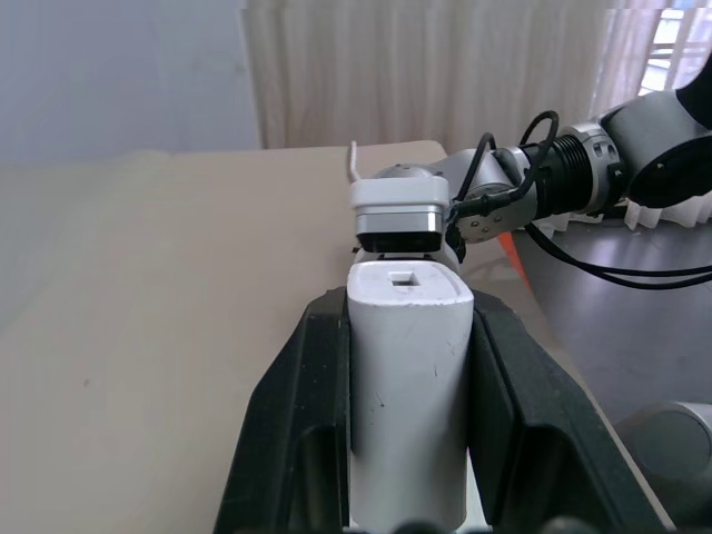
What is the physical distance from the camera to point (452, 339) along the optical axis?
0.07 meters

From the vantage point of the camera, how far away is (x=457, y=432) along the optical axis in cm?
7.6

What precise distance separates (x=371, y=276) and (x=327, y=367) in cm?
2.5

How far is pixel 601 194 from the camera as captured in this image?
0.987 feet

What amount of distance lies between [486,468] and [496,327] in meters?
0.02

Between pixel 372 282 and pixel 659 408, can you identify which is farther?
pixel 659 408

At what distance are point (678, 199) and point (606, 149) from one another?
65 millimetres

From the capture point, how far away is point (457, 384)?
7.4 cm

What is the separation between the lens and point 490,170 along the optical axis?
0.948 ft

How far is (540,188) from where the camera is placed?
0.30 m

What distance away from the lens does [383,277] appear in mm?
84

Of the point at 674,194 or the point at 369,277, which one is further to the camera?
the point at 674,194

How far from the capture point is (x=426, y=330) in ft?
0.23

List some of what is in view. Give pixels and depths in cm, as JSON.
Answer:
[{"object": "white charger", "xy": [408, 389], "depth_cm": 7.3}]

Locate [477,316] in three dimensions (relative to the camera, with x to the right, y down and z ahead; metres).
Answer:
(0.021, 0.008, 0.078)

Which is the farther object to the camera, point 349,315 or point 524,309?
point 524,309

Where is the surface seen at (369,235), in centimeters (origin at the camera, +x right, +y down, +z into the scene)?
(0.6, -1.5, 19.2)
